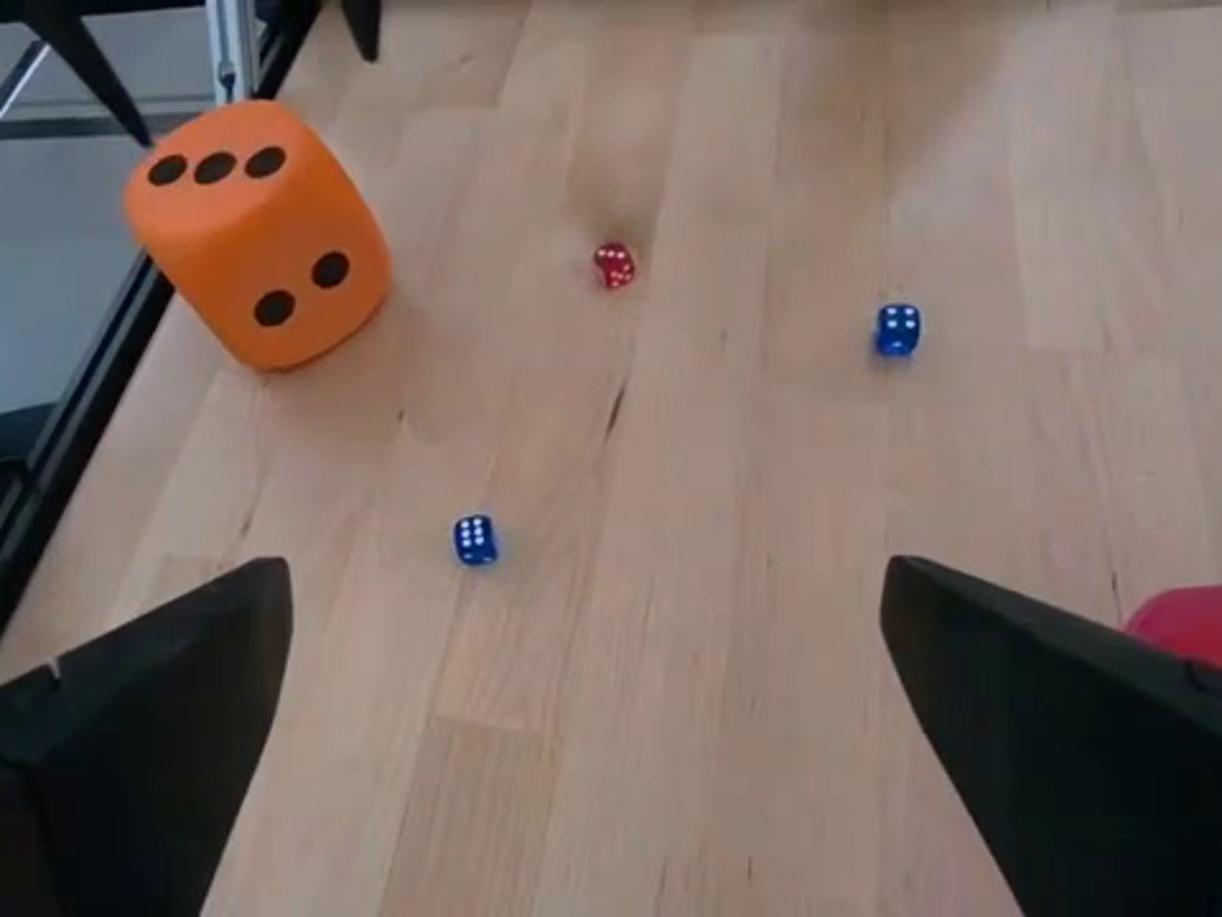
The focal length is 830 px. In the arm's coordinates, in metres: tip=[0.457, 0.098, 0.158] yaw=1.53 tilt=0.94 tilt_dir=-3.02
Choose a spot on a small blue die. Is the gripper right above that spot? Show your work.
Small blue die: pixel (477, 533)
Where the gripper would land: (680, 804)
Offset right in the picture ≈ -0.062 m
Offset up in the picture ≈ 0.090 m
Picture right, in the arm's axes = (cos(yaw), sin(yaw)) = (cos(1.53), sin(1.53)) = (0.041, 0.999)
Picture up, in the arm's axes = (-sin(yaw), cos(yaw)) = (-0.999, 0.041)
Move = offset right × picture right + offset up × picture up = -0.062 × (0.041, 0.999) + 0.090 × (-0.999, 0.041) = (-0.092, -0.058) m
Goal = tip + move = (0.457, 0.098) + (-0.092, -0.058) = (0.365, 0.040) m
Distance to move = √((-0.092)² + (-0.058)²) = 0.109 m
Lined up (within 0.02 m)? 0.109 ≥ 0.02, so no
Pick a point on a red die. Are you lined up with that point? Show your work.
Red die: pixel (612, 258)
Where the gripper would land: (680, 804)
Offset right in the picture ≈ -0.007 m
Offset up in the picture ≈ 0.212 m
Picture right, in the arm's axes = (cos(yaw), sin(yaw)) = (cos(1.53), sin(1.53)) = (0.041, 0.999)
Picture up, in the arm's axes = (-sin(yaw), cos(yaw)) = (-0.999, 0.041)
Move = offset right × picture right + offset up × picture up = -0.007 × (0.041, 0.999) + 0.212 × (-0.999, 0.041) = (-0.212, 0.002) m
Goal = tip + move = (0.457, 0.098) + (-0.212, 0.002) = (0.245, 0.100) m
Distance to move = √((-0.212)² + 0.002²) = 0.212 m
Lined up (within 0.02 m)? 0.212 ≥ 0.02, so no
